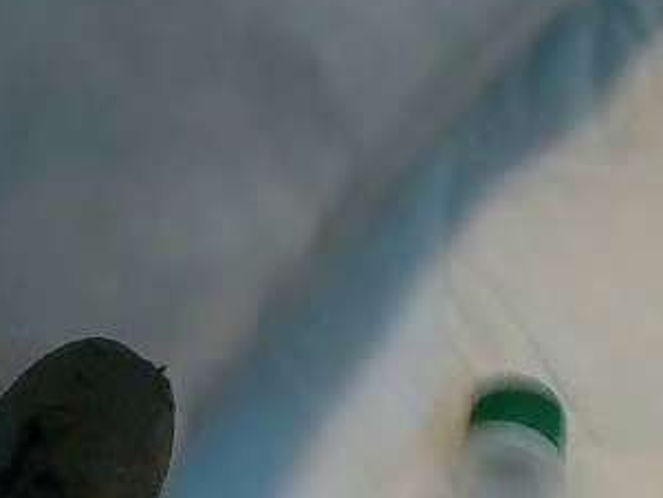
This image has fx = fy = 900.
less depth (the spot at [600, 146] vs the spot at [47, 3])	the spot at [47, 3]
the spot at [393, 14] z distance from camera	20.0 centimeters
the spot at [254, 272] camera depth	18.3 centimeters
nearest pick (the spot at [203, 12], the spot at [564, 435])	the spot at [203, 12]
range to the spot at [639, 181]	32.4 centimeters
